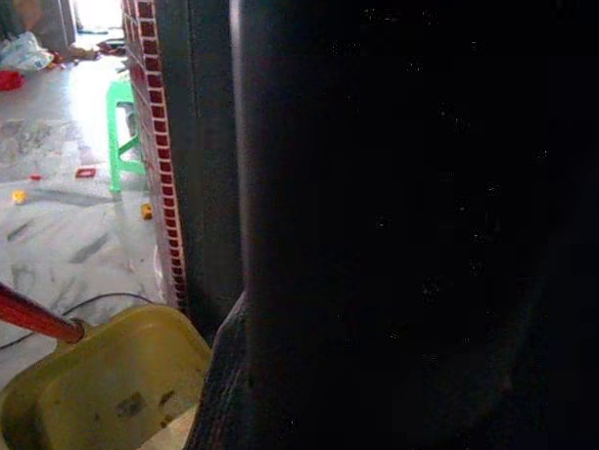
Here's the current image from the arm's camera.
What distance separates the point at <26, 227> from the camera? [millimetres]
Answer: I'd say 1278 mm.
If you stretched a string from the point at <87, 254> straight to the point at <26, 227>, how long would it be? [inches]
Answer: roughly 11 in
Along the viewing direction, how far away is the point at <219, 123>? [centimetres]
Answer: Its depth is about 49 cm.
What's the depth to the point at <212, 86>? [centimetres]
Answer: It's about 46 cm away.
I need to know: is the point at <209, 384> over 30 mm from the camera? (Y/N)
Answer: Y
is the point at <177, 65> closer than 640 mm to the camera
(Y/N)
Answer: Y
